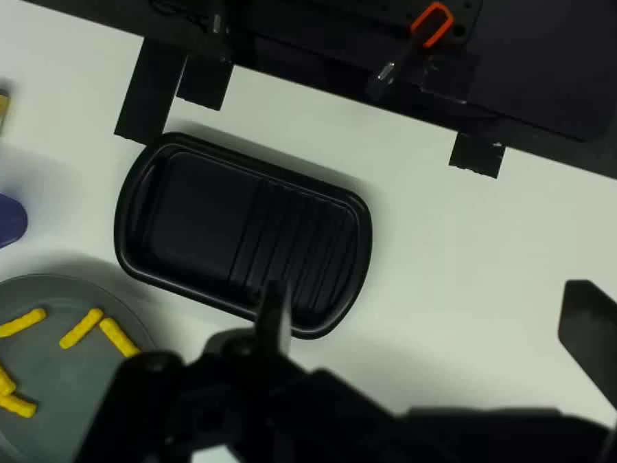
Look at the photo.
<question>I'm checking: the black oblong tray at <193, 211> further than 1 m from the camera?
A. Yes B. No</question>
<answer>B.</answer>
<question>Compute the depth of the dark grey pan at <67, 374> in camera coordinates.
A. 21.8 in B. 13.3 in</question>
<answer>A.</answer>
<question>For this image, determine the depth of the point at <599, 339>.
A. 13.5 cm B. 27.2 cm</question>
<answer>A.</answer>
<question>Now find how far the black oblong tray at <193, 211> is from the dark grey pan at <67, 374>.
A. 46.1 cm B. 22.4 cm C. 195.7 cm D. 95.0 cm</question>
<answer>B.</answer>
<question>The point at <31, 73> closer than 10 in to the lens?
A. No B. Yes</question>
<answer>A.</answer>
